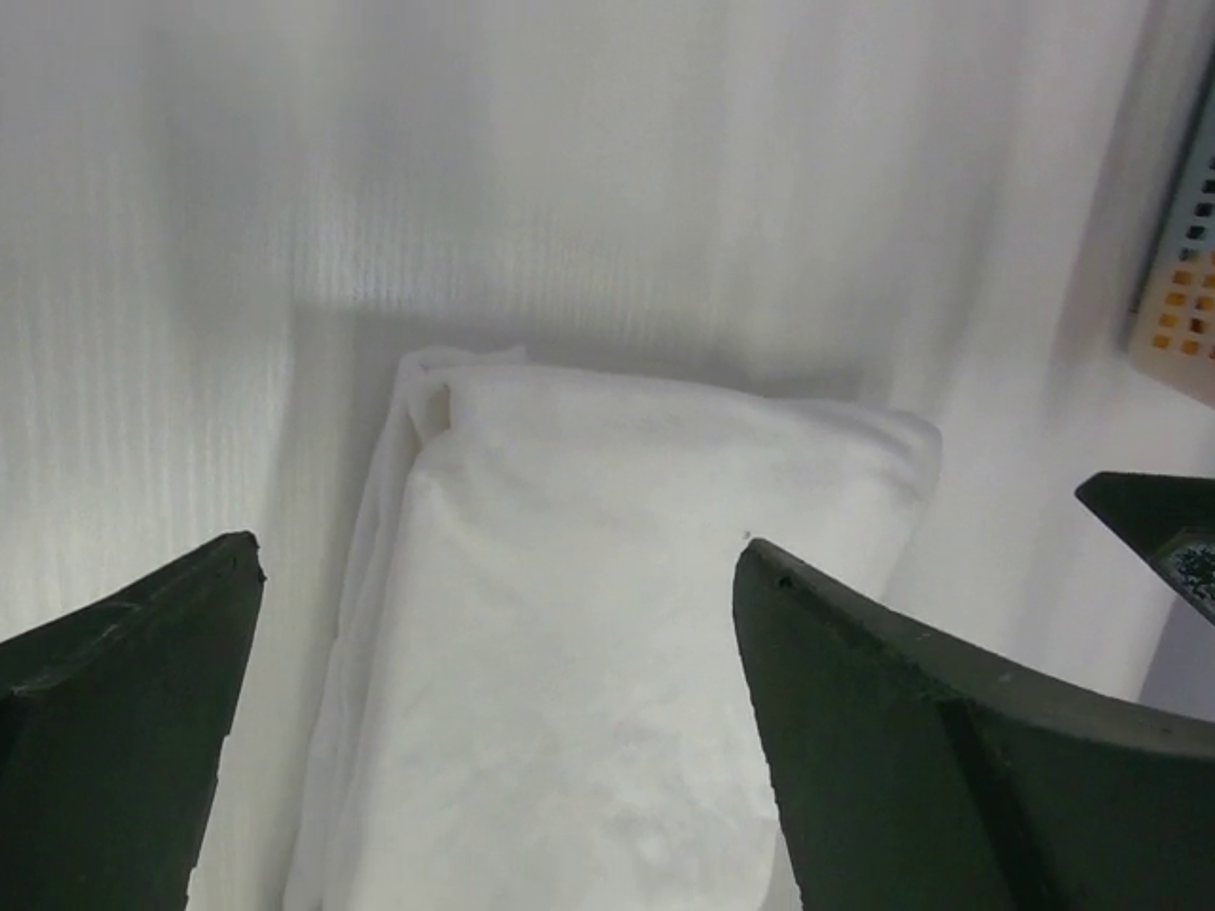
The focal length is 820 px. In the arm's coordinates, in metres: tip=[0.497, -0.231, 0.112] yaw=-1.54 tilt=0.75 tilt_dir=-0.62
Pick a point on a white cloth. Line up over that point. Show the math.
White cloth: pixel (538, 777)
Going straight down, the gripper lands at: (321, 439)
Gap right in the image ~ 0.076 m
Gap up in the image ~ -0.142 m
Image right, in the arm's axes = (cos(yaw), sin(yaw)) = (cos(-1.54), sin(-1.54)) = (0.031, -1.000)
Image up, in the arm's axes = (-sin(yaw), cos(yaw)) = (1.000, 0.031)
Move = gap right * image right + gap up * image up = 0.076 * (0.031, -1.000) + (-0.142) * (1.000, 0.031) = (-0.140, -0.080) m
Goal = tip + move = (0.497, -0.231) + (-0.140, -0.080) = (0.357, -0.311) m
Distance to move = sqrt((-0.140)**2 + (-0.080)**2) = 0.161 m
Lined up before moving (within 0.02 m)? 0.161 >= 0.02, so no
